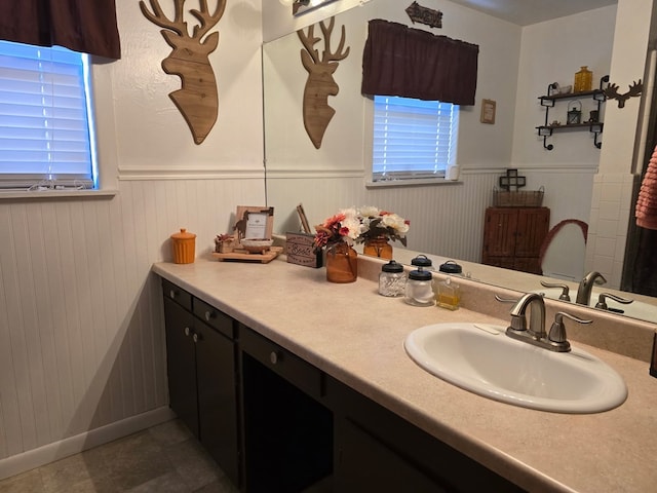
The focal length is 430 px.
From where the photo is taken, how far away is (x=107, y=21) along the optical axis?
5.75ft

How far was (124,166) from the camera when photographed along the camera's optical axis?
6.33 ft

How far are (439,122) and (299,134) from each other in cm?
91

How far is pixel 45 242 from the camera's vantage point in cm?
178

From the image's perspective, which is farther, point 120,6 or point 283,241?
point 283,241

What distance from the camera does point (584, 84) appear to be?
1182mm

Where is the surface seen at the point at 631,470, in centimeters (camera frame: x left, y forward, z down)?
(-47, 66, 35)

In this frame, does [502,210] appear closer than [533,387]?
No

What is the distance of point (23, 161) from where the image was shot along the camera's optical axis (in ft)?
5.69

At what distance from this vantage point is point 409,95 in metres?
1.83

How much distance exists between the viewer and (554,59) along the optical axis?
125 centimetres

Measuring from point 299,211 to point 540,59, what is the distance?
1.43m

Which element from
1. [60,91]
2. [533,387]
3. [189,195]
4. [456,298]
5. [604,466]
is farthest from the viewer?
[189,195]

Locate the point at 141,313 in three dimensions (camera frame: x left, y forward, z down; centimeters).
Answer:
(91, 209, 33)

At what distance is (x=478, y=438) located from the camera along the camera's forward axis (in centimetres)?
73

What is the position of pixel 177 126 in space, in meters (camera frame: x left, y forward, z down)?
(0.72, 2.05, -0.57)

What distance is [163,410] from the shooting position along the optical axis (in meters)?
2.20

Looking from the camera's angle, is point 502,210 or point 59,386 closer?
point 502,210

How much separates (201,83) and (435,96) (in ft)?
3.71

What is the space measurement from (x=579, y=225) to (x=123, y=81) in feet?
6.11

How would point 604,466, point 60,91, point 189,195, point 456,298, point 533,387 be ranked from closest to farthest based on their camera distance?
point 604,466 < point 533,387 < point 456,298 < point 60,91 < point 189,195

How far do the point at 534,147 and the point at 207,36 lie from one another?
1606 mm

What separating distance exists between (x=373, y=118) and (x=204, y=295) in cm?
111
